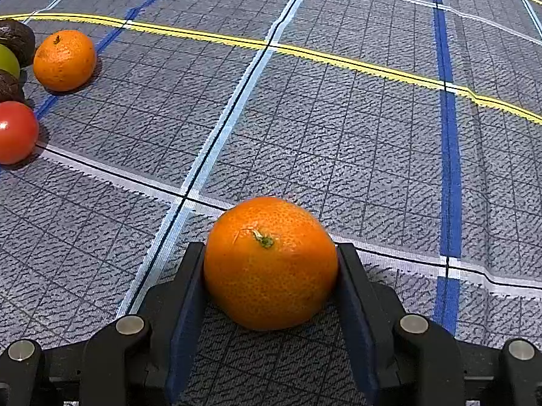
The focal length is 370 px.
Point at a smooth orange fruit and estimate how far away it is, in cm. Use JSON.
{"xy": [270, 257], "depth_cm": 9.8}
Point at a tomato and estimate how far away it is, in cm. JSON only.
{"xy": [10, 128], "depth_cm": 14.0}
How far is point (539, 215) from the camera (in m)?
0.14
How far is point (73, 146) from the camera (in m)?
0.16
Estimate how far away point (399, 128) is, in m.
0.17
